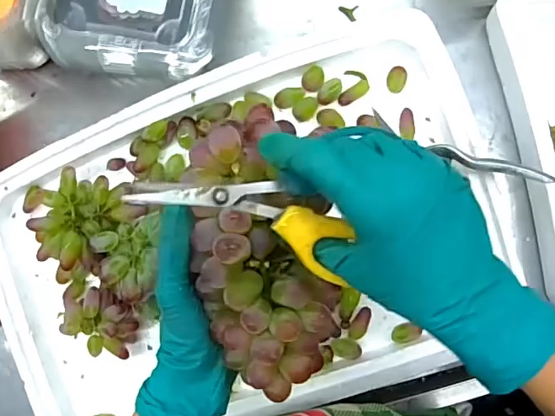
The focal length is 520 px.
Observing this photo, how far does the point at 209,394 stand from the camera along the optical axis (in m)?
0.299

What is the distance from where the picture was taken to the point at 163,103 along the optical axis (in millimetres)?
440

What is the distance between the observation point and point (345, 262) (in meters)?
0.245

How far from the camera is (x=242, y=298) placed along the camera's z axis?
0.278 m

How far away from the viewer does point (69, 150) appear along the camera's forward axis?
1.479 ft

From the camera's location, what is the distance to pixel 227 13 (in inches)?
19.40

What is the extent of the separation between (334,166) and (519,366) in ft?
0.432

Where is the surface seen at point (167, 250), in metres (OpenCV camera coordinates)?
(-0.059, 0.022, 0.273)

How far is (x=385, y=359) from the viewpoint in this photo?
1.371 ft

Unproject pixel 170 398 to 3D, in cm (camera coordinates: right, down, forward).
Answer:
(-6.5, 11.4, 29.3)

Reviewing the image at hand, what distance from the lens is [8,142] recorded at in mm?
507

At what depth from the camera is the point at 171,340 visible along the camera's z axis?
0.289 meters

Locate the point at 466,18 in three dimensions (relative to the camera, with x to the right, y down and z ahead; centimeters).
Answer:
(18.5, -19.6, 47.1)
